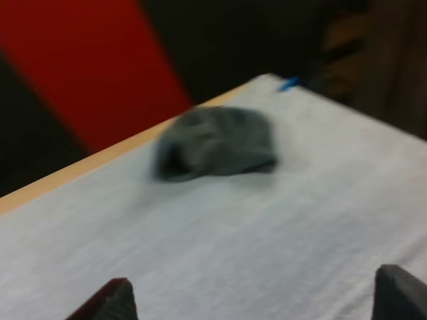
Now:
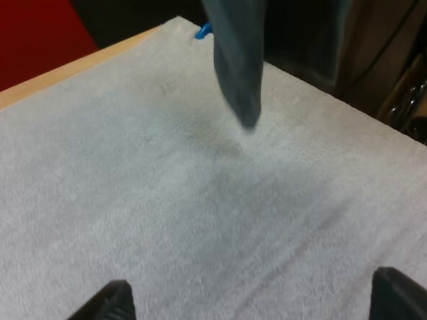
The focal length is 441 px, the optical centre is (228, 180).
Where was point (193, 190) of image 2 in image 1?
[273, 225]
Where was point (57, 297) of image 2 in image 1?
[151, 319]
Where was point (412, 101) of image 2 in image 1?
out of view
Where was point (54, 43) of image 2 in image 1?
[154, 103]
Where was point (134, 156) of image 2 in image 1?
[219, 194]
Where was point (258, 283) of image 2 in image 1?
[337, 313]
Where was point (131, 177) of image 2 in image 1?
[217, 214]
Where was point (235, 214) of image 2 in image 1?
[314, 247]
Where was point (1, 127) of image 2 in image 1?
[109, 174]
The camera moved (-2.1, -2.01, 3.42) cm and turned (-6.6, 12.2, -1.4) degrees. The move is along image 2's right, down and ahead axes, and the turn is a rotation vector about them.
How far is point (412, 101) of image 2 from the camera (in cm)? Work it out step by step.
In image 1: out of view, so can't triangulate
Depth: about 104.1 cm
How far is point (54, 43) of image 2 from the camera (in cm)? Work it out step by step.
In image 1: (154, 103)
Lens distortion: small
With the camera's turn undone = (154, 103) rotated by (6.6, -12.2, 1.4) degrees = (51, 39)
Disparity in y = 39 - 43 = -4 px, too small to triangulate
Depth: about 91.0 cm
